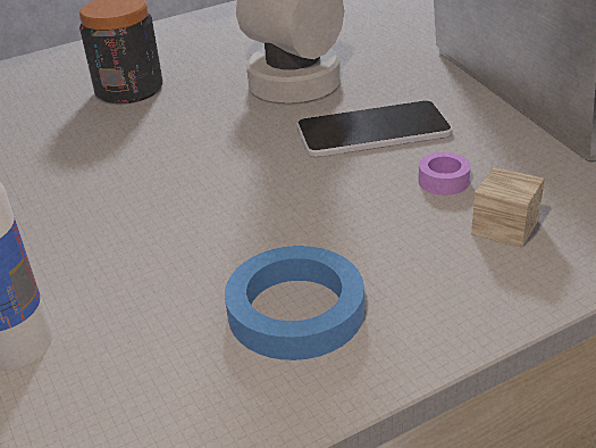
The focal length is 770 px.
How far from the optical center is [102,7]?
922 mm

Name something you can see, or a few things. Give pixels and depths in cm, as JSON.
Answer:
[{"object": "block", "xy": [506, 206], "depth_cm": 66.3}, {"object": "laptop", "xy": [547, 34], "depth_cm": 77.1}]

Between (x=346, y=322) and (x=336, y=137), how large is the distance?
1.003ft

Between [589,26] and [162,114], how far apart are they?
0.480m

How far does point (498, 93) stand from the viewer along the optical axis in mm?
906

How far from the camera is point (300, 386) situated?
1.845 feet

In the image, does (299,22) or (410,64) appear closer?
(299,22)

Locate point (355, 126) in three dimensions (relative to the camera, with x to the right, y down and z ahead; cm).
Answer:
(6.4, -10.7, 85.5)

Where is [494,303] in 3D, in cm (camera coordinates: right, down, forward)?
(15.7, 6.3, 62.3)

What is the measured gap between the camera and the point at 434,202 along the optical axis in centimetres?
74.2

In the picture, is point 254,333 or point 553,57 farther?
point 553,57

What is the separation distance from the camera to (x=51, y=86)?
101.0cm

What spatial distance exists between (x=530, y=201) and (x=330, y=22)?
0.363 m

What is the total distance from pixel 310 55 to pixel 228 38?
0.246 metres

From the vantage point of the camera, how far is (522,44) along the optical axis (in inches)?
32.31

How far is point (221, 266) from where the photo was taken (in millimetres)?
681

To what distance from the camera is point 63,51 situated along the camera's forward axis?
1105 mm

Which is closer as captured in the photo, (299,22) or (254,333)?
(254,333)
